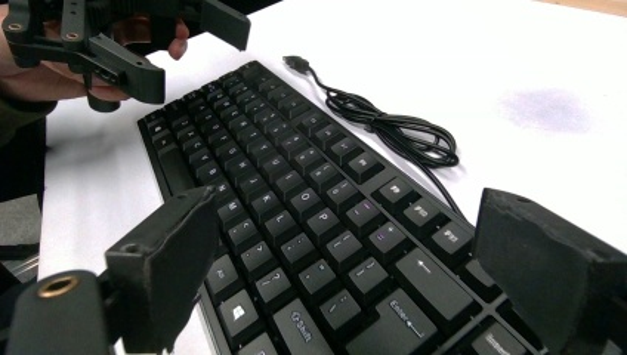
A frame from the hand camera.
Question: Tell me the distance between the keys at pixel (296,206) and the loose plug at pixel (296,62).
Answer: 19.4 cm

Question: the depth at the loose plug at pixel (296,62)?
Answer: 32.3 cm

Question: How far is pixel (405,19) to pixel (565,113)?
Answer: 20.9 cm

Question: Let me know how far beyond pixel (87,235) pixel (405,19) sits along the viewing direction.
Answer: 13.8 cm

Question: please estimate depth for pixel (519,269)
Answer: 7.5 cm

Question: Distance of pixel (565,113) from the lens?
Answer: 21.6 cm

